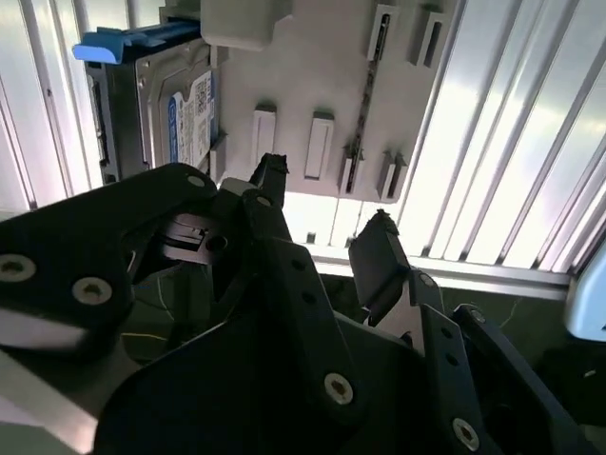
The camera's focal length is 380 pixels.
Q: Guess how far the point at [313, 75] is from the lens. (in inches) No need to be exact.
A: approx. 12 inches
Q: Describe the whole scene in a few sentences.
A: A black gripper with bolted linkages reaches toward a grey plate that has several raised slots and tabs. A hard drive with a blue piece at its top stands at the left of the plate. Bright, ridged metallic surfaces lie behind them, and the area below is dark.
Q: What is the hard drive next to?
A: The grey plate with slots
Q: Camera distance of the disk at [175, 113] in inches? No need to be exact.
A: approx. 8 inches
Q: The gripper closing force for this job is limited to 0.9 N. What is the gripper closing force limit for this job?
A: The gripper closing force limit is 0.9 N.
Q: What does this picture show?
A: It shows a robot gripper in front of a grey slotted fixture and a hard drive, with a bright ridged metal surface behind.
